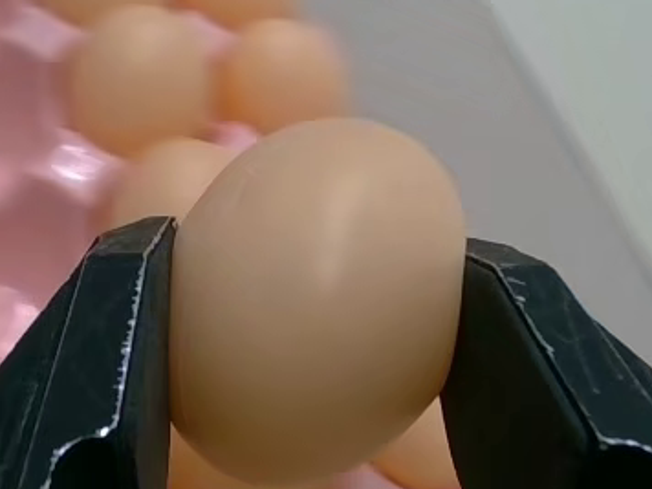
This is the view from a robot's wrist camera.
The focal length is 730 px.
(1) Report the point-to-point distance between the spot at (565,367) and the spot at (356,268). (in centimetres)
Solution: Best guess: 2.3 cm.
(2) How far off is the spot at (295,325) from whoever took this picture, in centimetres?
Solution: Roughly 8.0 cm from the viewpoint.
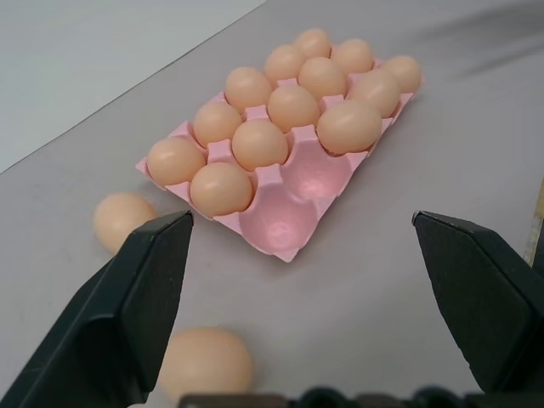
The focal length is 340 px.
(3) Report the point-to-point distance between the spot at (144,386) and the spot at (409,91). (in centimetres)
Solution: Best guess: 28.8 cm.
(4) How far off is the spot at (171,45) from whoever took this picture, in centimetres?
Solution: Roughly 38.7 cm from the viewpoint.
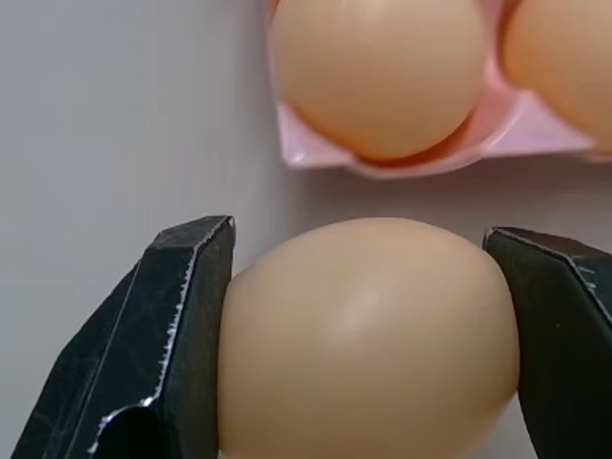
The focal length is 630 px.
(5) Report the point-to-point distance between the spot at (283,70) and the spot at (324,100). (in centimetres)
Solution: Best guess: 0.9 cm.
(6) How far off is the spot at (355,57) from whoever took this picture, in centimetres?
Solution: Roughly 9.8 cm from the viewpoint.
